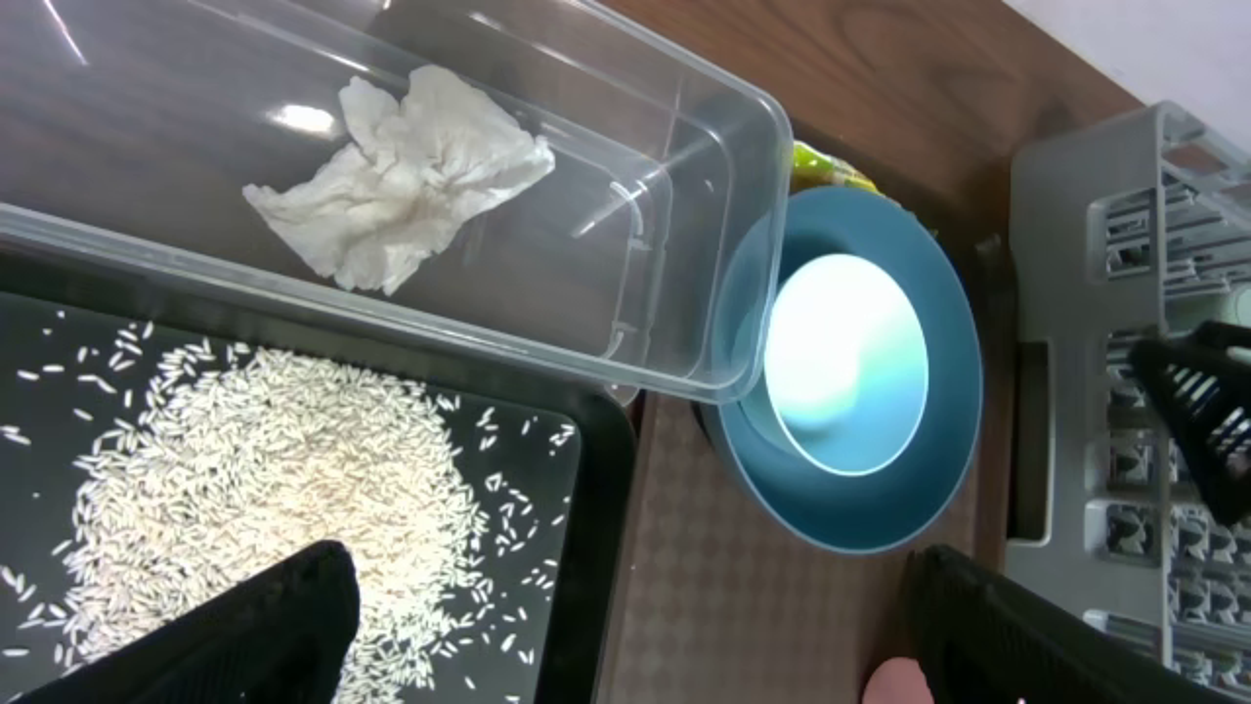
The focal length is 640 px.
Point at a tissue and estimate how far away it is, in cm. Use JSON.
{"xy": [440, 157], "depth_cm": 27.1}
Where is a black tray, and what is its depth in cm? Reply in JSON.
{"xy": [106, 296], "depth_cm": 23.6}
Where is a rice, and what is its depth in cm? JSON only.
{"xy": [284, 452], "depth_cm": 25.9}
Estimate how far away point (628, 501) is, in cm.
31.0
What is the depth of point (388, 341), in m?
0.278
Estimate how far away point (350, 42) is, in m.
0.280
